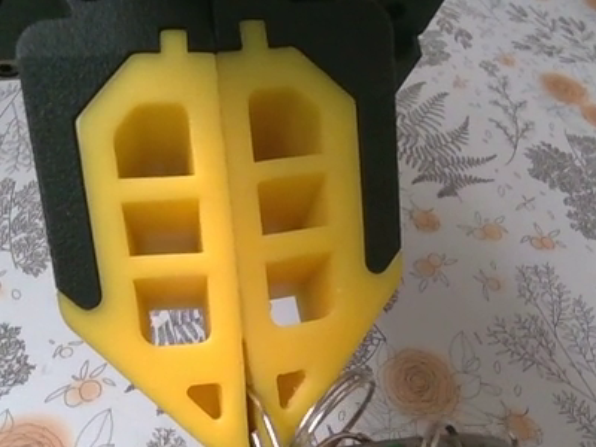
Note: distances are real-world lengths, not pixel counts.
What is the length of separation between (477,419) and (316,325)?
9.29 inches

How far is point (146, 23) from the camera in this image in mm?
82

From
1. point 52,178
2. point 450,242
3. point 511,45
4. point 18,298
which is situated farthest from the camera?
point 511,45

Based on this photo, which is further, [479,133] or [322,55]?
[479,133]

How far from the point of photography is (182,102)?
82 mm

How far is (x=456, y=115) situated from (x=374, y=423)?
267 millimetres

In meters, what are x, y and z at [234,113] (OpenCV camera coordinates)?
(-0.009, -0.015, 0.084)

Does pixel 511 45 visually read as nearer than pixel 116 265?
No

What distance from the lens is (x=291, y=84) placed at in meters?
0.09

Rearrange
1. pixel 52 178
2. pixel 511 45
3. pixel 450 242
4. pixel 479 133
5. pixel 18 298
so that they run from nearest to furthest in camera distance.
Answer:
pixel 52 178 < pixel 18 298 < pixel 450 242 < pixel 479 133 < pixel 511 45

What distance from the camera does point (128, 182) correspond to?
82mm

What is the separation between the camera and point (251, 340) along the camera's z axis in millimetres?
87

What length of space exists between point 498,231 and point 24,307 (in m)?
0.29

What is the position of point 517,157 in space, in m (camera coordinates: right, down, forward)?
(0.161, -0.048, 0.436)

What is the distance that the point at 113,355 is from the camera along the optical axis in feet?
0.27

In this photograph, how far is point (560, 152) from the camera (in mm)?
449

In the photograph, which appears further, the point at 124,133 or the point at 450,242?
the point at 450,242

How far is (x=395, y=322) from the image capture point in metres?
0.32

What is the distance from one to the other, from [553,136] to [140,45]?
0.44 meters

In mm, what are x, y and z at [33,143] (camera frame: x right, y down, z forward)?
(-36, -11, 79)

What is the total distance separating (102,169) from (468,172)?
36.7cm

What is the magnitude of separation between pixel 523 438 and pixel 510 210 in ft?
0.53

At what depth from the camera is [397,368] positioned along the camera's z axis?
0.995 ft
